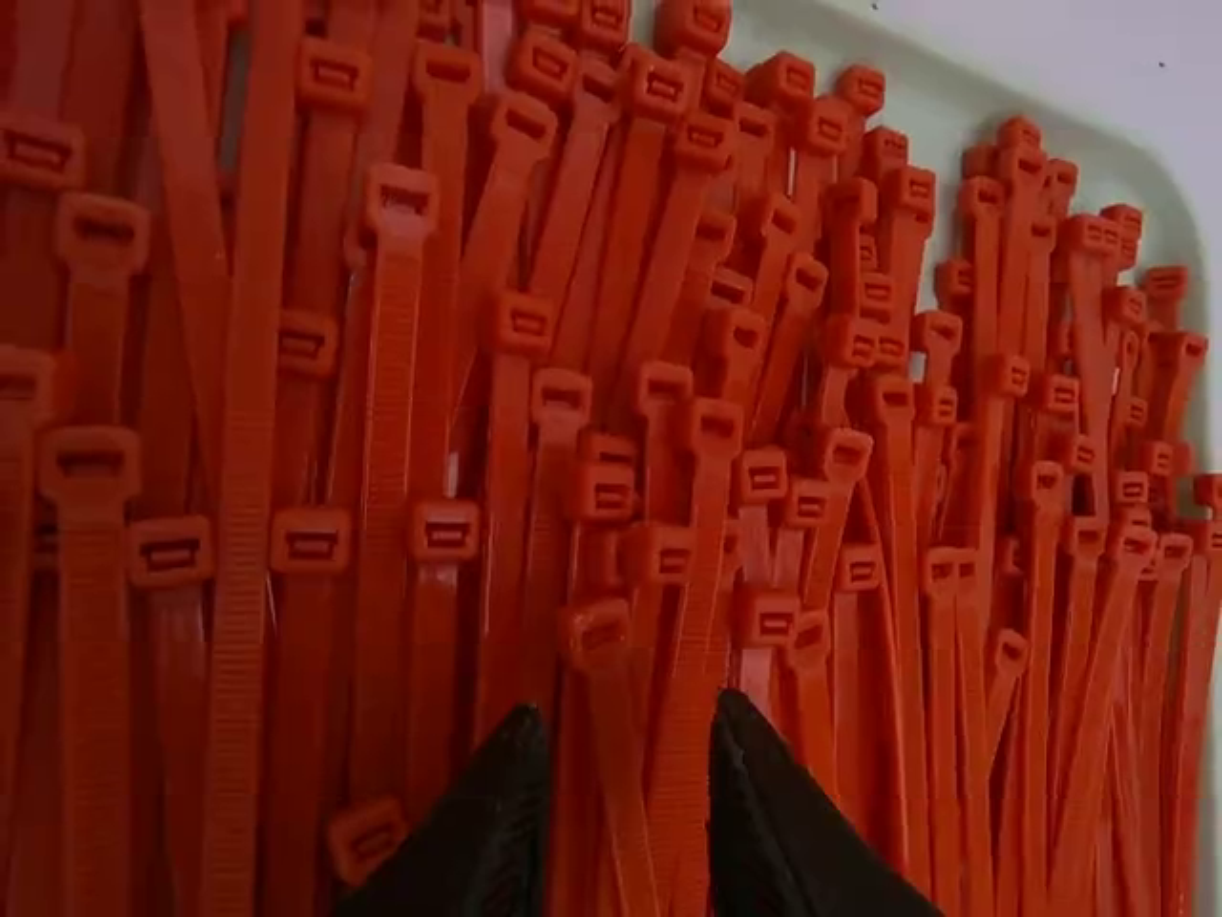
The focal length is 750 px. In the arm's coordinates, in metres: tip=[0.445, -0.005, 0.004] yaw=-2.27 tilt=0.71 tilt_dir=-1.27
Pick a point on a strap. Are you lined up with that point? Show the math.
Strap: at (86, 463)
Spot straight below the gripper: (592, 717)
Offset right in the image ≈ -0.062 m
Offset up in the image ≈ 0.034 m
Image right, in the arm's axes = (cos(yaw), sin(yaw)) = (cos(-2.27), sin(-2.27)) = (-0.644, -0.765)
Image up, in the arm's axes = (-sin(yaw), cos(yaw)) = (0.765, -0.644)
Move = offset right × image right + offset up × image up = -0.062 × (-0.644, -0.765) + 0.034 × (0.765, -0.644) = (0.066, 0.026) m
New position = tip + move = (0.445, -0.005) + (0.066, 0.026) = (0.511, 0.021) m
Length of the move = √(0.066² + 0.026²) = 0.071 m
Lined up (within 0.02 m)? 0.071 ≥ 0.02, so no
